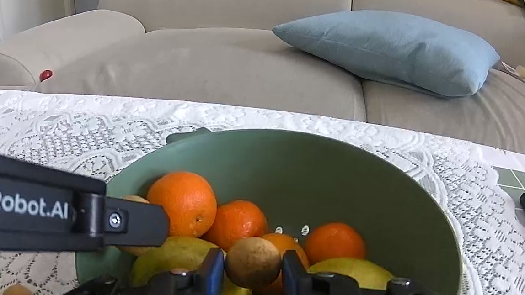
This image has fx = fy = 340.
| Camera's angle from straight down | 61° |
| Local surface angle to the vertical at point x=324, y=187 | 16° |
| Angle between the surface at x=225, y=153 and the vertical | 19° |
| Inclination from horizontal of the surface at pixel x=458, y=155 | 0° |
